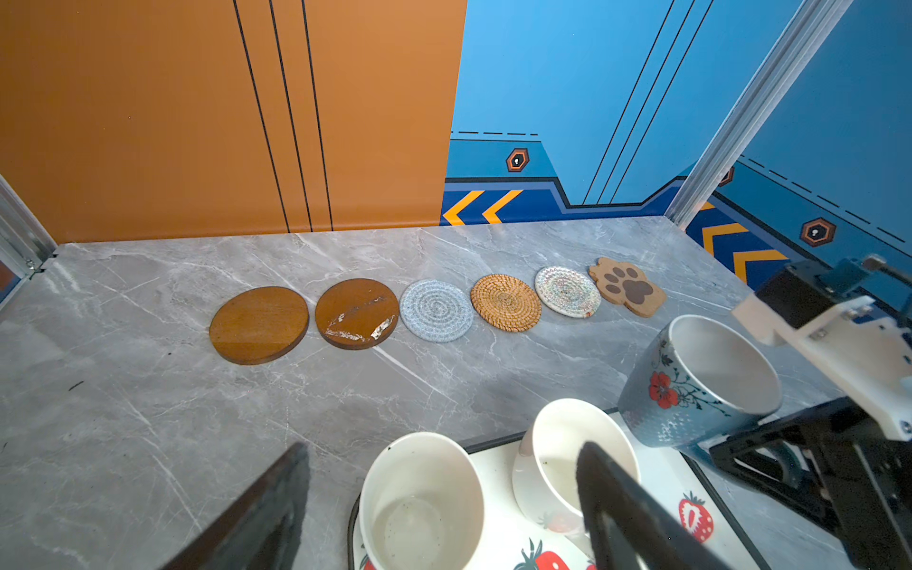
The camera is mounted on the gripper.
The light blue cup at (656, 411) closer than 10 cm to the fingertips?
No.
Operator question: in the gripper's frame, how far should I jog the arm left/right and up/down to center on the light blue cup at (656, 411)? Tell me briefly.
It's 17.8 cm right and 12.2 cm down.
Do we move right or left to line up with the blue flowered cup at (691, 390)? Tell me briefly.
I'm going with right.
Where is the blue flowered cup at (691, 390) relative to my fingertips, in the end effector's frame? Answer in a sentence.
It's 18.4 cm right, 8.5 cm down and 11.2 cm forward in the gripper's frame.
